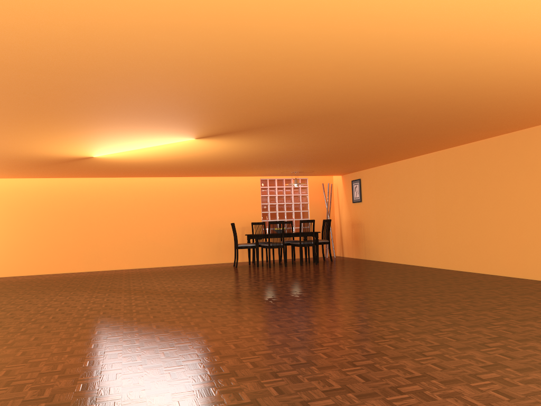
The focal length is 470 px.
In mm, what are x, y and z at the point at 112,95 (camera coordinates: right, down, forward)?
(-1141, -774, 3388)

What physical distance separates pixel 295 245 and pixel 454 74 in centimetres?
557

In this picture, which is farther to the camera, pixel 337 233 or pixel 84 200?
pixel 337 233

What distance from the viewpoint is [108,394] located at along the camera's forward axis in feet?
6.99

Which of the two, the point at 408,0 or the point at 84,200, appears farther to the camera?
the point at 84,200

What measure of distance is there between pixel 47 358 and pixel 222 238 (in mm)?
6740

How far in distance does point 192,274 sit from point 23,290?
2.40 m

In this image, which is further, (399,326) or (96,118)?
(96,118)

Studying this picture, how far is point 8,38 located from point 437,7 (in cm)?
209

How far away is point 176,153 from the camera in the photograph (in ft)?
19.9

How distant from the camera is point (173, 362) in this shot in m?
2.58

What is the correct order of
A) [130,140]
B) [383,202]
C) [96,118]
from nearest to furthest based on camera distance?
[96,118] → [130,140] → [383,202]

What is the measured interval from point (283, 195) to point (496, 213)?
490cm

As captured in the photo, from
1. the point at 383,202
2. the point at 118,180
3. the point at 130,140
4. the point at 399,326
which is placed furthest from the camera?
the point at 118,180

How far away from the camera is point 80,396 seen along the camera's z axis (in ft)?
6.92

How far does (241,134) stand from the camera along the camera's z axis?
501cm

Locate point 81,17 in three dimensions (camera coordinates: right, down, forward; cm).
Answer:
(-86, -84, 213)

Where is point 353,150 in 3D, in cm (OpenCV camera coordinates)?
(115, -72, 649)

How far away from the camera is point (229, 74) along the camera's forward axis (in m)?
3.01

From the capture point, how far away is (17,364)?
8.78ft

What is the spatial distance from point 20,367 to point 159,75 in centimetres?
190

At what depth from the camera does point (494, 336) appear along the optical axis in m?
2.88

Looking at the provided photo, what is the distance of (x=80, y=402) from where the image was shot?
2038 mm
